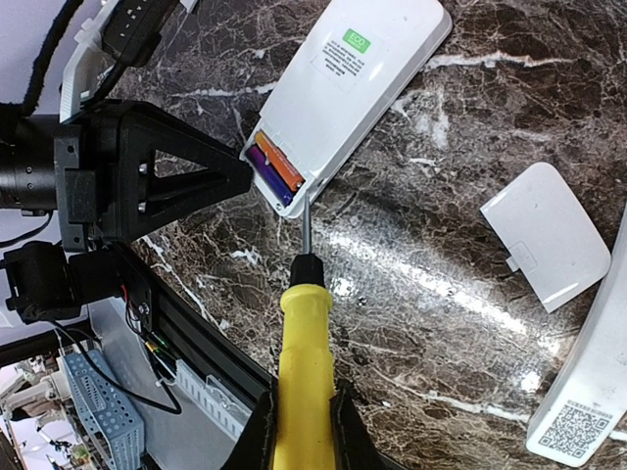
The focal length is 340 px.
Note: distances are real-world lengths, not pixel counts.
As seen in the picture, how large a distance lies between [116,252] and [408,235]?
0.350 metres

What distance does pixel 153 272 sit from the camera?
331 mm

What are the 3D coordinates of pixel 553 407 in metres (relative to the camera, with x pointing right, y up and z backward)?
(0.106, -0.073, -0.102)

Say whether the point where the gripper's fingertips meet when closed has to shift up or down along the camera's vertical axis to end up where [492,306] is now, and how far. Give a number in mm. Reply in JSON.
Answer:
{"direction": "up", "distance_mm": 19}

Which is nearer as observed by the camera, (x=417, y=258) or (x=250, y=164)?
(x=417, y=258)

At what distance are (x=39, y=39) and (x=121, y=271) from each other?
1.185ft

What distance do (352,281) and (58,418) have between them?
3472mm

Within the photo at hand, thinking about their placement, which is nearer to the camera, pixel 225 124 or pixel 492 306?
pixel 492 306

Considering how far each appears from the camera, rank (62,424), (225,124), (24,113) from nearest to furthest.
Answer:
(24,113) < (225,124) < (62,424)

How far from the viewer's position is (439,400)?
0.518ft

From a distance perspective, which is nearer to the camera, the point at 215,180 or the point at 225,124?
the point at 215,180

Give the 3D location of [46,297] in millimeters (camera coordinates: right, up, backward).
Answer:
(-264, -63, -270)

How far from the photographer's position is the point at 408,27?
11.8 centimetres

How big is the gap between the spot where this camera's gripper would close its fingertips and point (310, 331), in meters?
0.024

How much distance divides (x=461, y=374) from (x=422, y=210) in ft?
0.283

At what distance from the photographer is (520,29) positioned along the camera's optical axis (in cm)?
10.3

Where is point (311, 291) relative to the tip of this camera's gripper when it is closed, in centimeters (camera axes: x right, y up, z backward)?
(0.2, 3.3, -2.1)

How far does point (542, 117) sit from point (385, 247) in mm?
97

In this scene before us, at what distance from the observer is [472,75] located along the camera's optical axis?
122 millimetres

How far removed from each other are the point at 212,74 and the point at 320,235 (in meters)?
0.145

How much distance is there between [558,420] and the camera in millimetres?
100

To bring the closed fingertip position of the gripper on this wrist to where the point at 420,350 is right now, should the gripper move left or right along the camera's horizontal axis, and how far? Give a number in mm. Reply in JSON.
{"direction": "right", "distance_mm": 60}

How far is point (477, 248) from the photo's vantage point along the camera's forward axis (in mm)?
136

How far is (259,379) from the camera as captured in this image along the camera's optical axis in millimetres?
250

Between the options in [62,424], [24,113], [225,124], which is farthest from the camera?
[62,424]

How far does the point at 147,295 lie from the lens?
13.06 inches

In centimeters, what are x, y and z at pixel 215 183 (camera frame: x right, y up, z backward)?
(-5.1, 3.0, -18.5)
